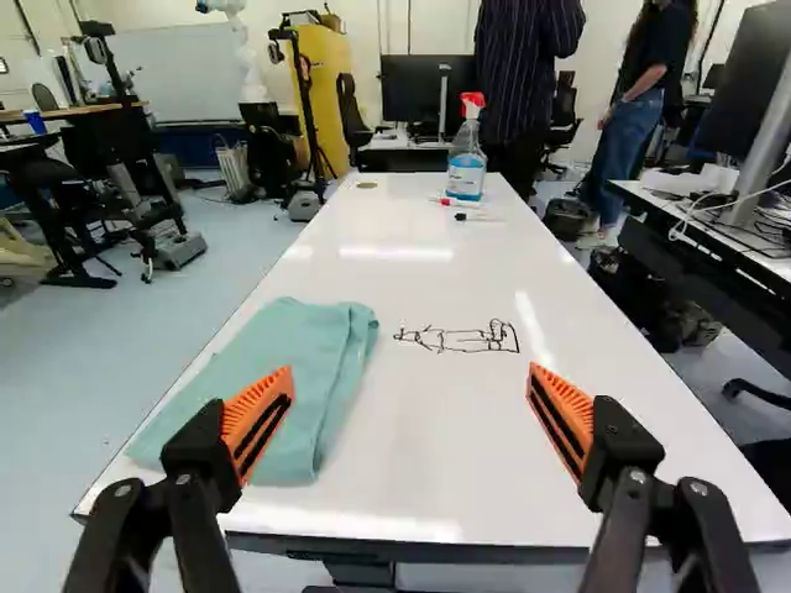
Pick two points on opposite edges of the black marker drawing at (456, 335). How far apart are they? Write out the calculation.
True size ≈ 15.8 cm
Endpoints: (396, 334), (517, 336)
Size in the image = √((517 − 396)² + (336 − 334)²) = 121 px
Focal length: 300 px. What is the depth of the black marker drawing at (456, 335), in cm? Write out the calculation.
Depth = focal length × true size / size in the image = 300 × 15.8 / 121 = 39.2 cm
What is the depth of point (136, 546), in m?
0.097
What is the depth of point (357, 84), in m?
4.310
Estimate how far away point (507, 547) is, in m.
0.206
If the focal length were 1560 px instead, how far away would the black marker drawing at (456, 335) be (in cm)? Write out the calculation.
Depth = focal length × true size / size in the image = 1560 × 15.8 / 121 = 203.7 cm
